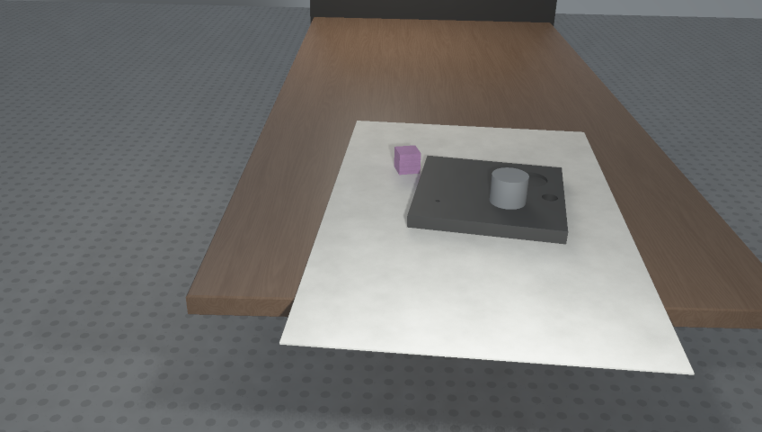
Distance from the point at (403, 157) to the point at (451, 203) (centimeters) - 15.3 centimetres
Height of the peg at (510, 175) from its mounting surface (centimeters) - 4.1 centimetres
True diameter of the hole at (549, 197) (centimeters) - 2.3 centimetres
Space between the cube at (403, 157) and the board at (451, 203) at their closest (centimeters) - 0.7 centimetres
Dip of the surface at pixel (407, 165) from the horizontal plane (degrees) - 90°
